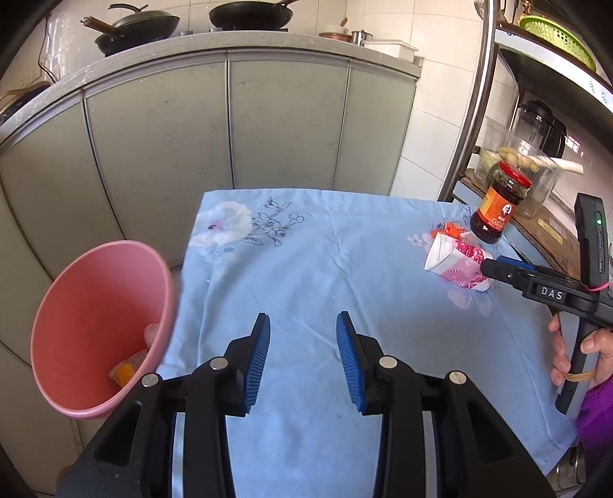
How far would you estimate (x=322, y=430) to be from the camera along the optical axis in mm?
137

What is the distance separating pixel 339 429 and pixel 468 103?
101.1 centimetres

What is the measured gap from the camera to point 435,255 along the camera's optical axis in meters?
0.246

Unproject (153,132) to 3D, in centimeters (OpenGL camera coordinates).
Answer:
(-39.3, 33.1, -45.6)

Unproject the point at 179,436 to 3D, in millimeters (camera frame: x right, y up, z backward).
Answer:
(-89, -125, -114)

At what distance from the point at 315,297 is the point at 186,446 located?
0.610ft

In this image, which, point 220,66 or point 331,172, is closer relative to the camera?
point 220,66

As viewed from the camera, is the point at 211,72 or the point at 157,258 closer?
the point at 157,258

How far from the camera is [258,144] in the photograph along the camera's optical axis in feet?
2.112

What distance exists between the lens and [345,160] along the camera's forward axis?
2.786 ft

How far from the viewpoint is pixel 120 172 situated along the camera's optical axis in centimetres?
46.6

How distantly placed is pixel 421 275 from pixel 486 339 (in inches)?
4.40

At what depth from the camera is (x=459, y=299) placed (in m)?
0.233

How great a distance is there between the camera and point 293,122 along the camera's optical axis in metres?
0.644

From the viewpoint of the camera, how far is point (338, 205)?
321 millimetres

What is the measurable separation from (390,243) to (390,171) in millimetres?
893

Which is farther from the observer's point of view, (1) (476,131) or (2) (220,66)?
(2) (220,66)

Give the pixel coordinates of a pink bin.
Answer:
[99, 337]
